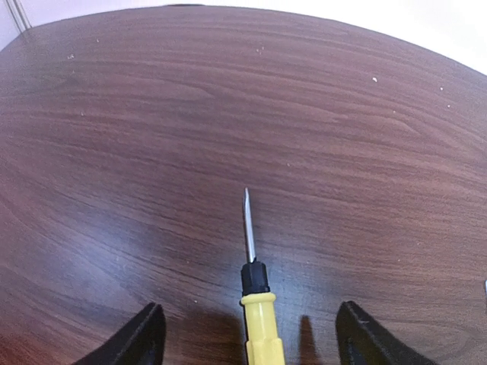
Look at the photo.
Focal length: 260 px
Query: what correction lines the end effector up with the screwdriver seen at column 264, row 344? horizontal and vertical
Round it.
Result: Move 1 centimetre to the right and 3 centimetres down to align with the screwdriver seen at column 264, row 344.
